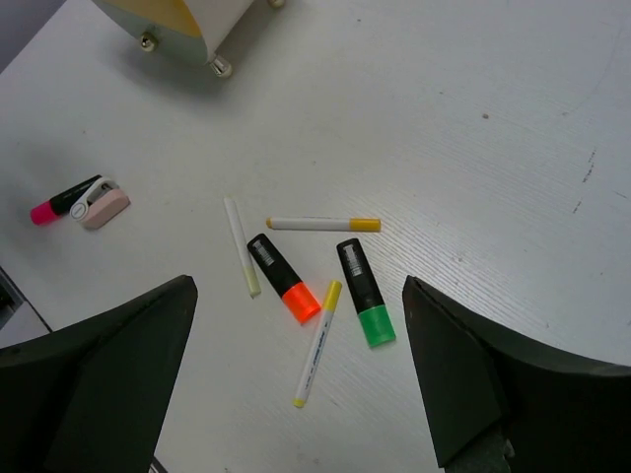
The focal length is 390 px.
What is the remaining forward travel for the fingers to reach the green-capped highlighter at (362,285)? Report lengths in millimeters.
Roughly 119 millimeters.
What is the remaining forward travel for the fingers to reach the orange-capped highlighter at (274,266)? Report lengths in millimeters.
Roughly 149 millimeters.
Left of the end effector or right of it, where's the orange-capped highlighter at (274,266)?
Left.
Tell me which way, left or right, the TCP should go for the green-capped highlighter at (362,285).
Right.
